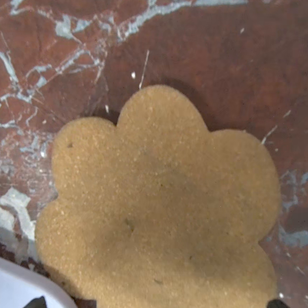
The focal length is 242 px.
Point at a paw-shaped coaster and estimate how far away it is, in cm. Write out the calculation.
Position in the image: (159, 216)
Opposite edges: (39, 257), (279, 185)
Size in the image = √((279 − 39)² + (257 − 185)²) = 251 px
True size ≈ 12.0 cm
Distance from the camera = focal length × true size ÷ size in the image = 242 × 12.0 ÷ 251 = 11.6 cm
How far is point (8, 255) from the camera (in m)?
0.129
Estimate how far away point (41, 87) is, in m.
0.113
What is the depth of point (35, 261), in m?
0.129
